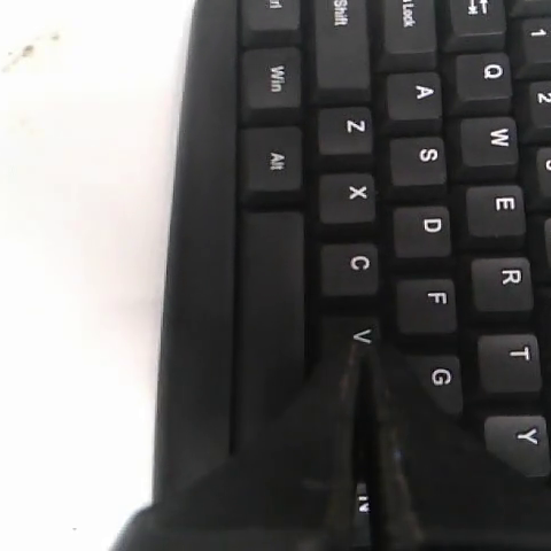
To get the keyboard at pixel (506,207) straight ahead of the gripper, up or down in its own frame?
Up

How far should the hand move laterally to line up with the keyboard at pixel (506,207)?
Right by 0.038 metres

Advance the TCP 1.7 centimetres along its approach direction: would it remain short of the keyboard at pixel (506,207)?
Yes

